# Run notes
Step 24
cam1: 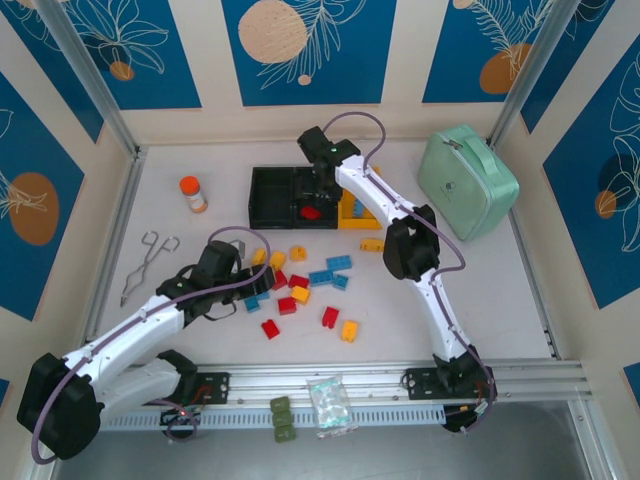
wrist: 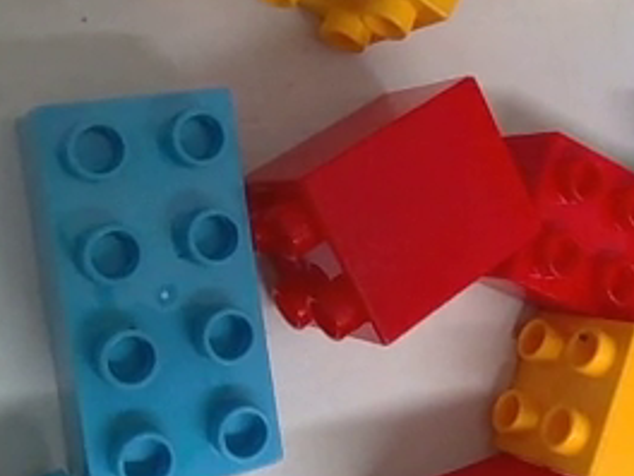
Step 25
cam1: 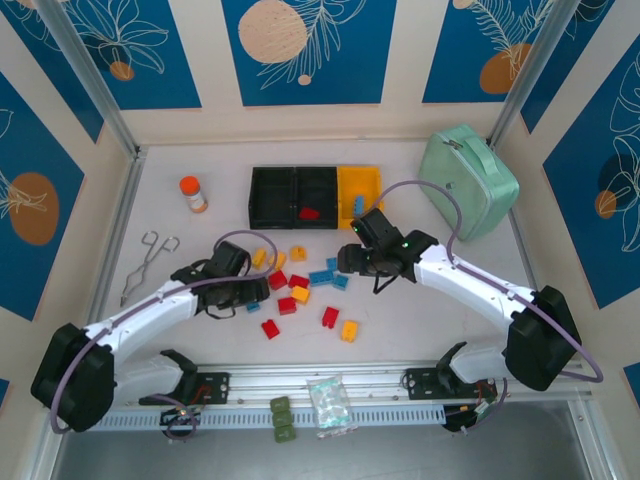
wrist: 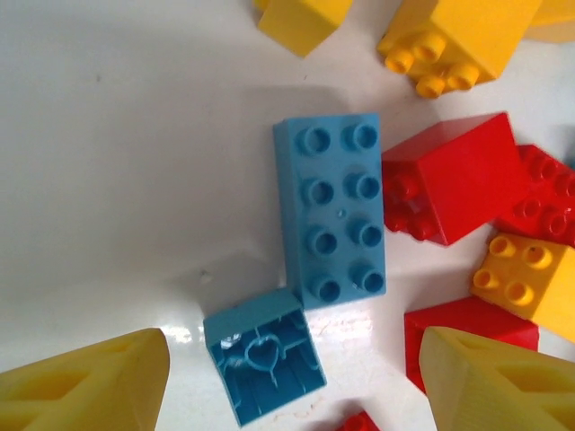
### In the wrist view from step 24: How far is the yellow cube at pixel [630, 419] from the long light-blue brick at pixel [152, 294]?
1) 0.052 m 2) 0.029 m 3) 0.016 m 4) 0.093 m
4

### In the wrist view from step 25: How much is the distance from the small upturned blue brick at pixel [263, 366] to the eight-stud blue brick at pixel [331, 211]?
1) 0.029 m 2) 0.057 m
2

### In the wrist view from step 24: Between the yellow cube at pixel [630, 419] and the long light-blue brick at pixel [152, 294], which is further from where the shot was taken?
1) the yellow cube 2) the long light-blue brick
1

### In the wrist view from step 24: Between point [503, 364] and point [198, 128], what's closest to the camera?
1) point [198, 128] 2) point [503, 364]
1

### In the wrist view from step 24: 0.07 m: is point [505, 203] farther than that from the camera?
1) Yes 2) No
1

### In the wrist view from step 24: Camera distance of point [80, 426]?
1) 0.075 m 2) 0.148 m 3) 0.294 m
2

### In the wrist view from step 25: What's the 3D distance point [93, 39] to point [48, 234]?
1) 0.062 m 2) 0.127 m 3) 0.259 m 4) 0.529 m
1

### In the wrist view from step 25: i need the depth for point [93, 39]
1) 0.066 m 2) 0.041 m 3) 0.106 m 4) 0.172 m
3

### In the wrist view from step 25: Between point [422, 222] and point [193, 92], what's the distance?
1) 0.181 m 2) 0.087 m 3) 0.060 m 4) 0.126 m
2

